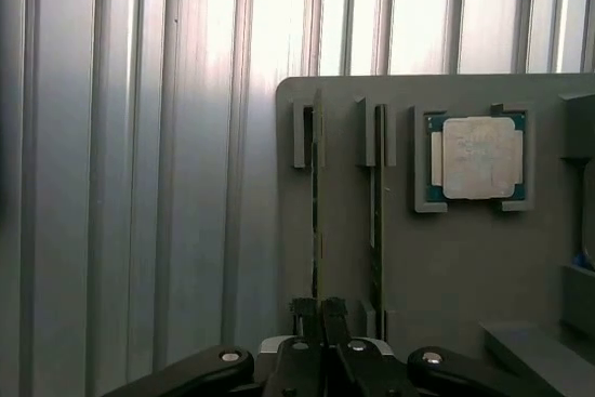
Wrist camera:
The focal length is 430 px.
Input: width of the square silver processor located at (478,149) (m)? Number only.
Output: 0.048
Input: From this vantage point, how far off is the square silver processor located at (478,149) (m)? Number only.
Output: 0.223
